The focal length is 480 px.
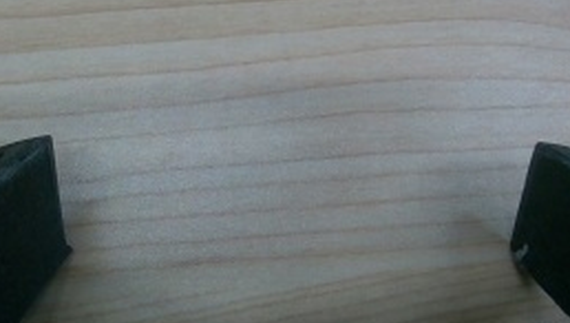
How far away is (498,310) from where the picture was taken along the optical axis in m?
0.101

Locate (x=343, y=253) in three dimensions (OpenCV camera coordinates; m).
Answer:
(0.012, 0.019, 0.102)

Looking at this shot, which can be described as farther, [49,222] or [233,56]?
[233,56]

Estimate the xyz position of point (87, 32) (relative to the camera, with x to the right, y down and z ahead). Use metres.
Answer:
(-0.050, -0.033, 0.116)

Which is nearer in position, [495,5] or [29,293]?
[29,293]

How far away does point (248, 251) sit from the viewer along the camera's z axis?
0.327 feet

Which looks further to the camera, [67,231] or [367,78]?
[367,78]

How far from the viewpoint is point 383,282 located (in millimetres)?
100

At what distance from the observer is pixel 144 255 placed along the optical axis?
97mm

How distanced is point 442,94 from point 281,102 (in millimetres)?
39

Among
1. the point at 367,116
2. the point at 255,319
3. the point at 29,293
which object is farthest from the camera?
the point at 367,116

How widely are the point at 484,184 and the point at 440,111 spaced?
20mm

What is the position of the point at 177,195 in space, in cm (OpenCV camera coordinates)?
(-2.3, 0.7, 10.2)

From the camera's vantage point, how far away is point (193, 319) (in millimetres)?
93

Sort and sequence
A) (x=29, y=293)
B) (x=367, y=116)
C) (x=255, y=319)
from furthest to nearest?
(x=367, y=116) → (x=255, y=319) → (x=29, y=293)

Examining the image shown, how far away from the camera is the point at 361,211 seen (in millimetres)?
106

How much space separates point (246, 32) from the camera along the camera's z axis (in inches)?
4.75

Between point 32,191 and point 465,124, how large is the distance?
3.70 inches

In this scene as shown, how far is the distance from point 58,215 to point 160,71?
1.83 inches

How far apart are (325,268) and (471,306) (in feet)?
0.098

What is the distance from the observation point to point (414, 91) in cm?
11.9

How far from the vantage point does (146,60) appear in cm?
11.5
